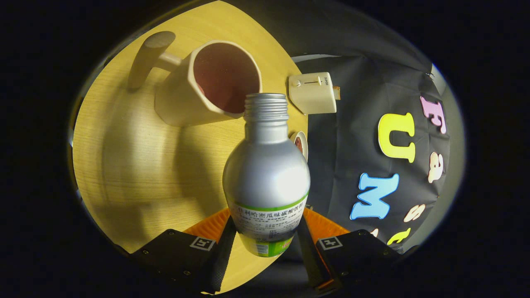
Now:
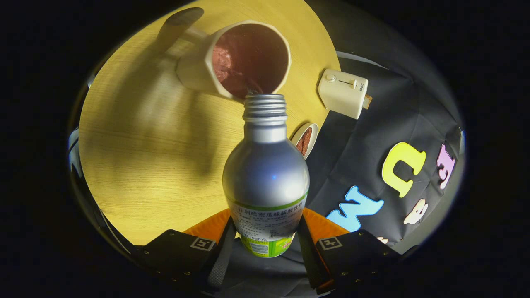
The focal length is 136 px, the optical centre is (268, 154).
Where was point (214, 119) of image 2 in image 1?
[207, 152]
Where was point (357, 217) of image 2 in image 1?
[381, 199]
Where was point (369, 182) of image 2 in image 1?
[374, 163]
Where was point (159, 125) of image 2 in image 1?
[153, 169]
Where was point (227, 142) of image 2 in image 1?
hidden
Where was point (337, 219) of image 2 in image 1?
[363, 211]
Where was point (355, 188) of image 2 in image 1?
[364, 175]
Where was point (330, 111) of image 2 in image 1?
[309, 116]
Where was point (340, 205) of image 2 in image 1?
[359, 196]
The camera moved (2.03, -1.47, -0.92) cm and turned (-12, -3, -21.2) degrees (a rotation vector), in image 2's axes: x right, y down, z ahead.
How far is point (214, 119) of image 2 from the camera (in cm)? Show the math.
Match in image 1: (207, 152)
Lens distortion: too large to triangulate
Depth by eye ~ 24.1 cm
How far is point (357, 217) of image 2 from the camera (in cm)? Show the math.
Match in image 1: (381, 199)
Lens distortion: too large to triangulate
Depth by eye ~ 57.8 cm
